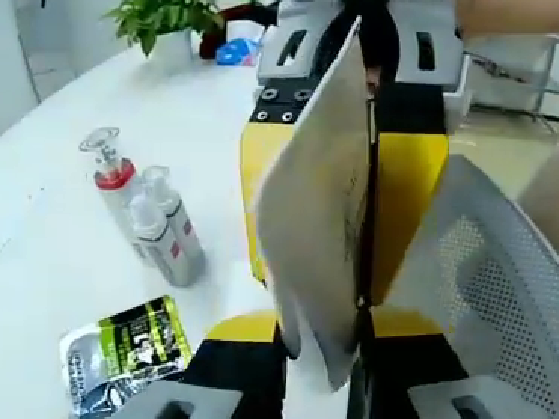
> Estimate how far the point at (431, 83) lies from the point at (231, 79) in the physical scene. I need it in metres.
0.773 metres
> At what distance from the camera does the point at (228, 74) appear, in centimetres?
81.5 centimetres
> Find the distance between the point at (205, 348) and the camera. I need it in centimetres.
8.4 centimetres
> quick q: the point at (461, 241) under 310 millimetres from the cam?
yes
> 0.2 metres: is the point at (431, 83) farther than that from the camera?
no
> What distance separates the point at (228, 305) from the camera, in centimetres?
31.7 centimetres
